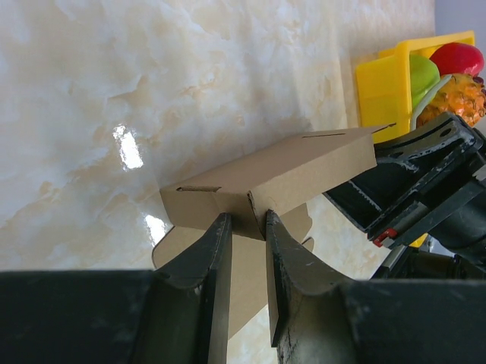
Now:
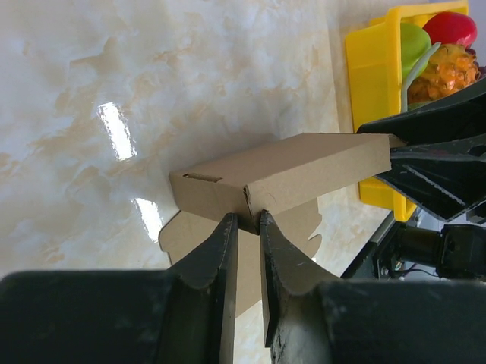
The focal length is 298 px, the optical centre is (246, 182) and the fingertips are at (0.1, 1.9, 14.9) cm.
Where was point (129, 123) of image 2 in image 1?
[156, 152]
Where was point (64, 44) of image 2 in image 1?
[103, 83]
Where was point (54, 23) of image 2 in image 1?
[96, 65]
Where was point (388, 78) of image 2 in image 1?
[398, 107]
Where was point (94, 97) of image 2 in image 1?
[126, 129]
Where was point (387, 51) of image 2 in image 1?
[397, 82]
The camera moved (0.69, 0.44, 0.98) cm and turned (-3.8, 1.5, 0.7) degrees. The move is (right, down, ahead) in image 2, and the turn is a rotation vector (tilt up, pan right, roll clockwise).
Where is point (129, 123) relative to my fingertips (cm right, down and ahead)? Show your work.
Match in image 1: (156, 152)
Lens distortion: small
Without the rotation = (156, 152) rotated by (3.8, -1.5, -0.7) degrees = (146, 133)
Disparity in x = 146 - 129 = 17 px
Pixels from centre = 146 - 246 = -100 px
Depth = (focal length * move right - pixels from centre * move ahead) / disparity = (298 * 0.69 - (-100) * 0.98) / 17 = (205.62 - (-98)) / 17 = 303.62 / 17 = 17.9 cm
Right of the camera = (x - centre x) * depth / focal length = (129 - 246) * 17.9 / 298 = -7.0 cm
Down from the camera = (y - centre y) * depth / focal length = (123 - 182) * 17.9 / 298 = -3.5 cm
Offset = (right, down, depth) - fingertips = (-7.0, -3.5, 17.9) - (0.1, 1.9, 14.9) = (-7.1, -5.4, 3.0) cm
Between the fingers? no
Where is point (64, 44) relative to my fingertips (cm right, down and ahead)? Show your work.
Match in image 1: (103, 83)
Lens distortion: small
Without the rotation = (103, 83) rotated by (3.8, -1.5, -0.7) degrees = (88, 61)
Disparity in x = 88 - 64 = 24 px
Pixels from centre = 88 - 246 = -158 px
Depth = (focal length * move right - pixels from centre * move ahead) / disparity = (298 * 0.69 - (-158) * 0.98) / 24 = (205.62 - (-154.84)) / 24 = 360.46 / 24 = 15.0 cm
Right of the camera: about -9.3 cm
Down from the camera: about -7.1 cm
Offset = (right, down, depth) - fingertips = (-9.3, -7.1, 15.0) - (0.1, 1.9, 14.9) = (-9.4, -9.0, 0.1) cm
Between the fingers? no
